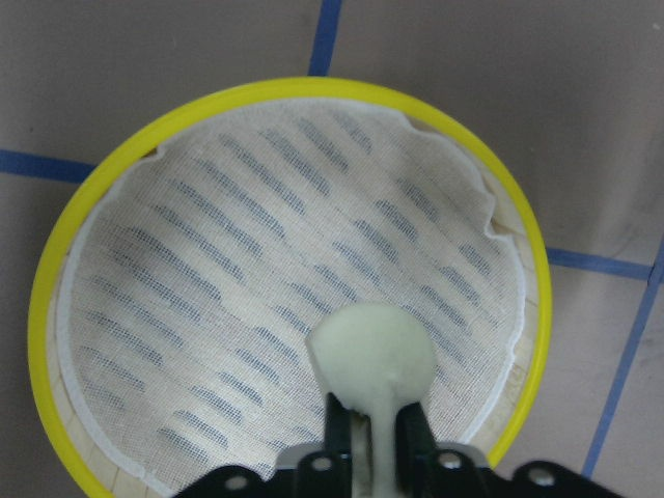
- is the spot at [165, 418] more distant from the lens than the spot at [287, 467]
(Y/N)
- Y
- Tell me how far it is between the spot at [610, 120] and the spot at [165, 418].
- Around 289 millimetres.
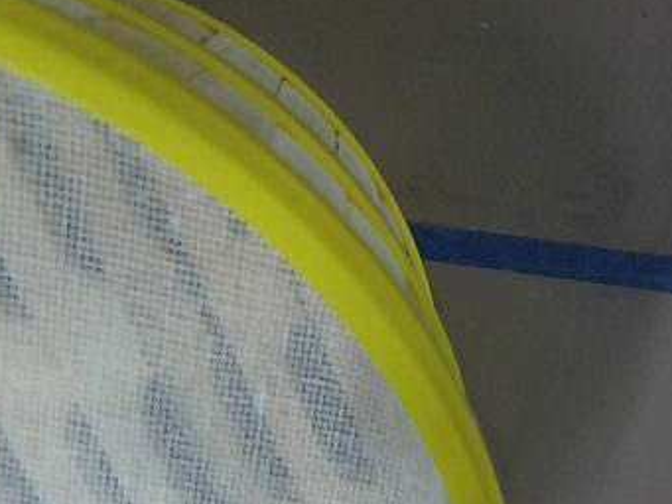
- is the spot at [655, 18] more distant from the lens than the spot at [300, 266]
(Y/N)
- Y
- Tell me how far it is between the spot at [655, 18] and the spot at [300, 266].
- Around 142 millimetres.
